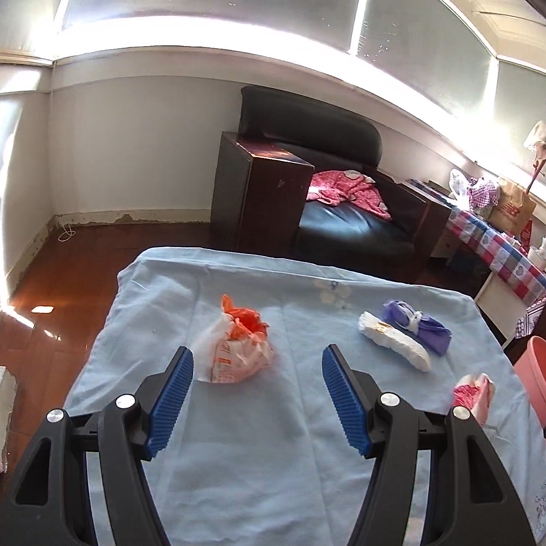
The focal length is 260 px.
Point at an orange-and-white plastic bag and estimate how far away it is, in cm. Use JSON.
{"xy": [232, 349], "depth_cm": 16.9}
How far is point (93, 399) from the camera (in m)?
0.136
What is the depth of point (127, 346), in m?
0.180
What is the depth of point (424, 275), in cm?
149.4
